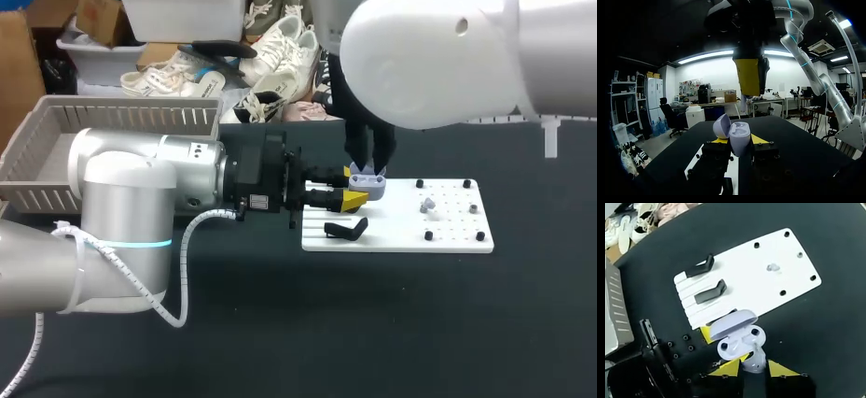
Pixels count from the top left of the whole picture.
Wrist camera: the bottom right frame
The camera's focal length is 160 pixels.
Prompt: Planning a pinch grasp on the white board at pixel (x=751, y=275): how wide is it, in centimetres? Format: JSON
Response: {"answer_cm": 15.8}

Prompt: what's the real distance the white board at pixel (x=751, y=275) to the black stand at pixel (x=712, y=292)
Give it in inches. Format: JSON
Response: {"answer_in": 3.5}

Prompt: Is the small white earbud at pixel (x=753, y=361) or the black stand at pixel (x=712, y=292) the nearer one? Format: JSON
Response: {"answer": "small white earbud"}

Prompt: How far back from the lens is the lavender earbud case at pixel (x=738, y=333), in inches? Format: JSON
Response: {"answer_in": 5.8}

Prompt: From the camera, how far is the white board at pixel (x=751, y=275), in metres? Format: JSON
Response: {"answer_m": 0.322}

